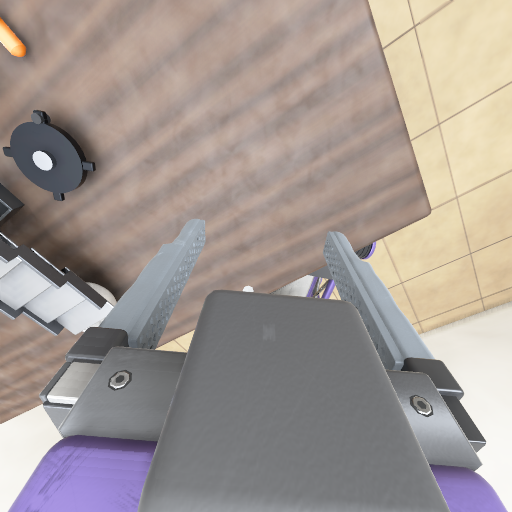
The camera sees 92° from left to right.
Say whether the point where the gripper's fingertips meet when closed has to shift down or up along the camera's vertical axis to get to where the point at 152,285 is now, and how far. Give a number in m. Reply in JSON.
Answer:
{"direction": "down", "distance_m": 0.025}

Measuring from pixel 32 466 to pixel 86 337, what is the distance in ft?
7.41

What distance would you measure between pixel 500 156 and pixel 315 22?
1.28m

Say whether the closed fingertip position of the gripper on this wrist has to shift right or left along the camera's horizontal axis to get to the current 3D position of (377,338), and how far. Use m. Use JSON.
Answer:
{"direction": "right", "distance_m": 0.038}

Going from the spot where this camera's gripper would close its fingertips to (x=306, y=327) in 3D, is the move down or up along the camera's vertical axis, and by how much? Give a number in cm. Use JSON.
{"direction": "down", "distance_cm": 2.6}

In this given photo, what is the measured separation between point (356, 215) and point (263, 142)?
0.609 feet

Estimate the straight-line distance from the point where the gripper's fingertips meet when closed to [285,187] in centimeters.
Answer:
23.3

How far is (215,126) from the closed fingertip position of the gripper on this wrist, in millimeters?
244

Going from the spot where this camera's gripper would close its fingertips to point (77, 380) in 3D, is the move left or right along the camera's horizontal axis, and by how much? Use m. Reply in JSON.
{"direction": "left", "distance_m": 0.051}

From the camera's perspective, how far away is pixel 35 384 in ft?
2.12

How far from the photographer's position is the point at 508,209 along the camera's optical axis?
119.0 centimetres

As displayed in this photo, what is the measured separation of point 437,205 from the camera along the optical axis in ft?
3.89

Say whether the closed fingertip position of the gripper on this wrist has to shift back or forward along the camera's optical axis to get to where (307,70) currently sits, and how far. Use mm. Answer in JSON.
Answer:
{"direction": "forward", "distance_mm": 138}

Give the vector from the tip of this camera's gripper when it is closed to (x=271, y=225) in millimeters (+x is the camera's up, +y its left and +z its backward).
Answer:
(37, -19, -243)

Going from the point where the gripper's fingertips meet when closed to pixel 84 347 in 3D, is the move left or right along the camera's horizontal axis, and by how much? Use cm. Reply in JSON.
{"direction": "left", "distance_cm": 5.5}

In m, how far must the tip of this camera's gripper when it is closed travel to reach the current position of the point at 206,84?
0.26

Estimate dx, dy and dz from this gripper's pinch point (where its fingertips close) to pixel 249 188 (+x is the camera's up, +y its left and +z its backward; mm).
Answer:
(91, 16, -212)

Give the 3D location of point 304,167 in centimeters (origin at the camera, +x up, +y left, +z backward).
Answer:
(13.0, -7.1, -36.4)

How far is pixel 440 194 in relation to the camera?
3.804 feet

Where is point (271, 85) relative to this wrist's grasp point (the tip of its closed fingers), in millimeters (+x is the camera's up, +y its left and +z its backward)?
(203, -13, -146)
